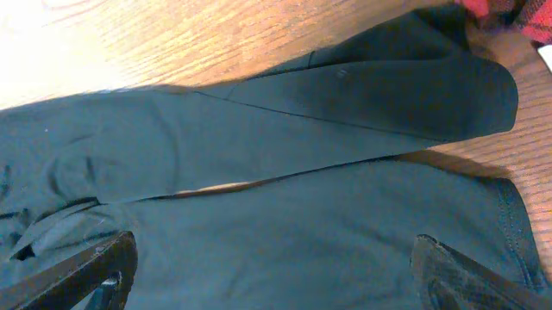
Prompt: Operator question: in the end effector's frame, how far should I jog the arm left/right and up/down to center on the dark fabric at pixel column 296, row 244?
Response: Right: 0.7 inches, then down: 3.2 inches.

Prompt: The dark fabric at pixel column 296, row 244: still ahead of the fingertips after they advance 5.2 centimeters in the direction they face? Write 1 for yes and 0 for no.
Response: 1

